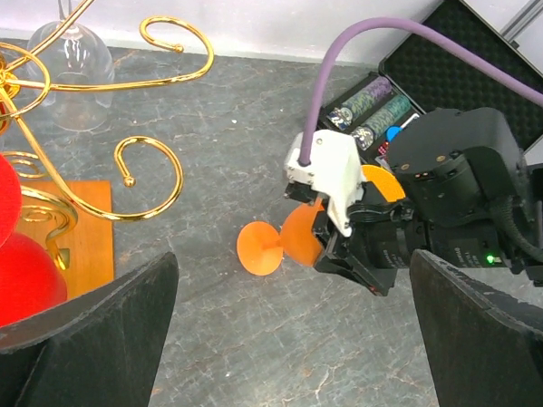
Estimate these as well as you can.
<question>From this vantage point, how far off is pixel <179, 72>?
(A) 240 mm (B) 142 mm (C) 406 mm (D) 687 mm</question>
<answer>D</answer>
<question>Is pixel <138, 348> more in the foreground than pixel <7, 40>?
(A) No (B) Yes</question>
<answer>B</answer>
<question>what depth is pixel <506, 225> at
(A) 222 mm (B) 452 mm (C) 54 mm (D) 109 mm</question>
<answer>A</answer>
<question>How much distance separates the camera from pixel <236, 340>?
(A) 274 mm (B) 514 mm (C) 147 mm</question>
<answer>B</answer>
